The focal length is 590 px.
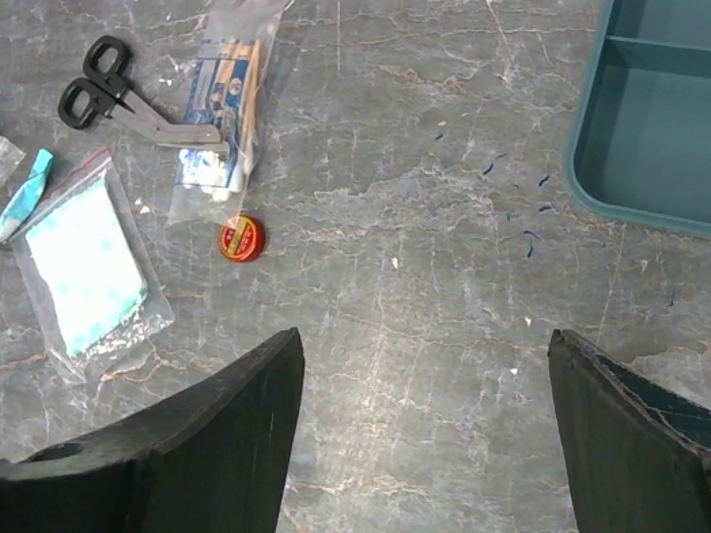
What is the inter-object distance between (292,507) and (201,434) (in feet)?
0.777

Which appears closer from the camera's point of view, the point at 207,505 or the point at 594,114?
the point at 207,505

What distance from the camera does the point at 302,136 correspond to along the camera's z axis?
330mm

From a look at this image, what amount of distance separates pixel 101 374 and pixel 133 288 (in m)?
0.055

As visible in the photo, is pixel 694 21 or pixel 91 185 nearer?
pixel 694 21

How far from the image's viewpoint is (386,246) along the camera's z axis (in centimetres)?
30.1

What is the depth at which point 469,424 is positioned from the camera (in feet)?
0.891

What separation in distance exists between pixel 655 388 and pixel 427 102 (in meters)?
0.232

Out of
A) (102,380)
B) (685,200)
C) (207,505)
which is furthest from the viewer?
(102,380)

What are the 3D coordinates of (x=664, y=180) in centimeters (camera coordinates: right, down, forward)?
(13.9, -3.9, 25.0)

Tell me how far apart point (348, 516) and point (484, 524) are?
0.068m

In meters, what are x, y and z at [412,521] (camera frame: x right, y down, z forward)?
(0.028, 0.121, 0.276)

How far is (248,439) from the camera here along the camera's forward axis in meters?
0.107

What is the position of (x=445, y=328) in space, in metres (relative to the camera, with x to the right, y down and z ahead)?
(0.044, 0.030, 0.283)

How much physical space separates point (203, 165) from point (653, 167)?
23.2cm

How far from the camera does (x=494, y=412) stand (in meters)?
0.268

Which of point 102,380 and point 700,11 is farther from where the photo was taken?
point 102,380

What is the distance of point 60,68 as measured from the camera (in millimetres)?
411

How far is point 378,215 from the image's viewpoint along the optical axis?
12.00 inches

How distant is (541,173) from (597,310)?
0.231ft

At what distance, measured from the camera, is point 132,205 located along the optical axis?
37.0 centimetres

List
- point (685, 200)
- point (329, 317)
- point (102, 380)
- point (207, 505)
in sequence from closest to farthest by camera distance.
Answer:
point (207, 505), point (685, 200), point (329, 317), point (102, 380)

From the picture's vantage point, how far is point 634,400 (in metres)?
0.090
